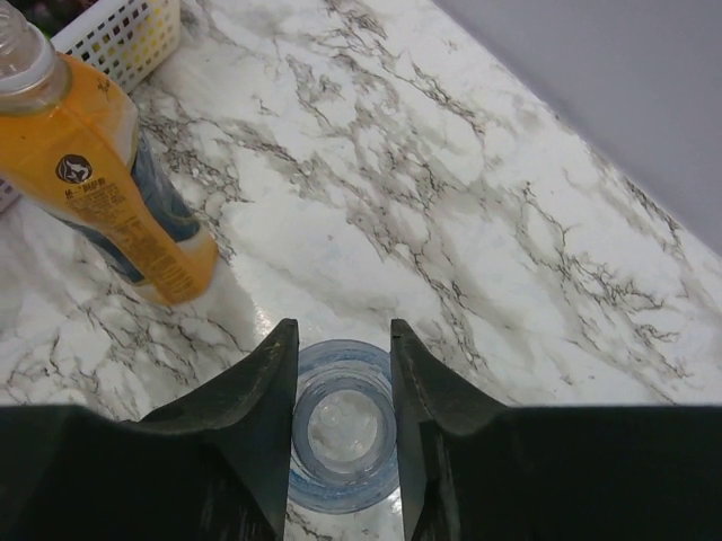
For point <69, 104> versus point <194, 153>, closer to the camera is point <69, 104>.
Relative to the camera, point <363, 300> sits at a depth of 13.5 inches.
The actual distance between point <69, 104> and point <457, 303> is close to 10.8 inches.
Point <469, 264> appears at a camera distance of 14.2 inches.
The range from the camera to point <426, 326> is 13.3 inches.
Along the optical axis, point <457, 303> is offset behind point <513, 502> by 12.1 inches.
